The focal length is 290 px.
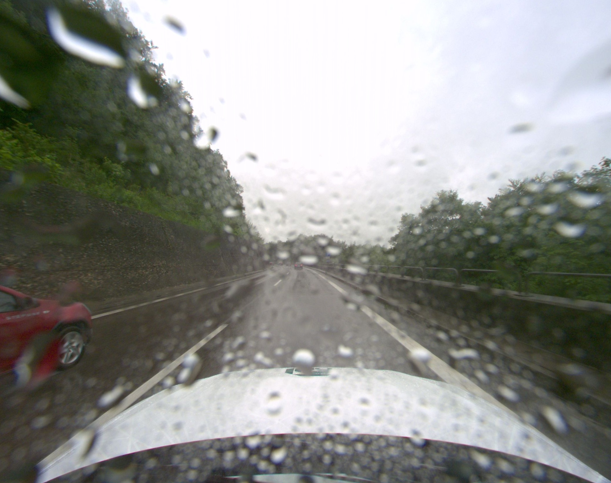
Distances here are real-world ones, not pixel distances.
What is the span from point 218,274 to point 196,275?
5397mm

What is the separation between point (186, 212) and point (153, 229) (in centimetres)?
1430

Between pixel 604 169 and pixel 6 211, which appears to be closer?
pixel 6 211

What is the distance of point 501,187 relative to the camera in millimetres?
35322

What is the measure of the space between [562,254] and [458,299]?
15.4 meters

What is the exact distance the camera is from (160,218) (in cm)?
1729

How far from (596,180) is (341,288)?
13279 mm

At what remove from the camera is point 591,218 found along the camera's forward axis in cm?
1664

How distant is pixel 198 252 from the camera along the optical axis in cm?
2185

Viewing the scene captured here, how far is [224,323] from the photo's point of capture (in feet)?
23.3

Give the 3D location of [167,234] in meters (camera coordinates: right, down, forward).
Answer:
(-8.32, -0.34, 17.23)

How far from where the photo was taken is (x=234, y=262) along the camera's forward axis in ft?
107

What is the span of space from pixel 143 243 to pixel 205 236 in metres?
10.7

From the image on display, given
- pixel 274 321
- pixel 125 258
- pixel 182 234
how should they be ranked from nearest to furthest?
pixel 274 321
pixel 125 258
pixel 182 234

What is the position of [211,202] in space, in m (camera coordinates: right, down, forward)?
(-19.82, -7.93, 61.08)

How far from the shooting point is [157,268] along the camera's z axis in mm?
14949

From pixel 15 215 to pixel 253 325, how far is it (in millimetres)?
7622

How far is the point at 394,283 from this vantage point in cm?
1122

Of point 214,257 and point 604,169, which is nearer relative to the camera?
point 604,169

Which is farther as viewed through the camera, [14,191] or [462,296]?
[14,191]

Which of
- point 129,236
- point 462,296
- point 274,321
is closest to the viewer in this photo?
point 462,296

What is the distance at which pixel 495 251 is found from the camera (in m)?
26.6

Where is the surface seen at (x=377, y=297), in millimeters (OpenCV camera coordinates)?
(2718, 2125, 10746)
